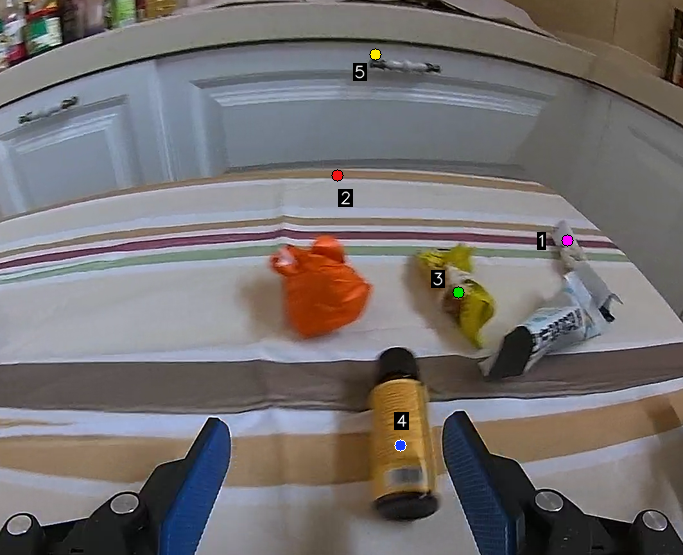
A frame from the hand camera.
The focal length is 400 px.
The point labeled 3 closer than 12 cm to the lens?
Nope.
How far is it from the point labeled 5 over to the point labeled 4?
Approximately 61.0 cm.
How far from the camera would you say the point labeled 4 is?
Approximately 12.7 cm.
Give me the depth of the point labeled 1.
Approximately 27.2 cm.
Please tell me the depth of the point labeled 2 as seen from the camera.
Approximately 36.7 cm.
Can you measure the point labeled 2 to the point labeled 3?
Approximately 20.5 cm.
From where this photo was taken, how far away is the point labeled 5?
Approximately 56.5 cm.
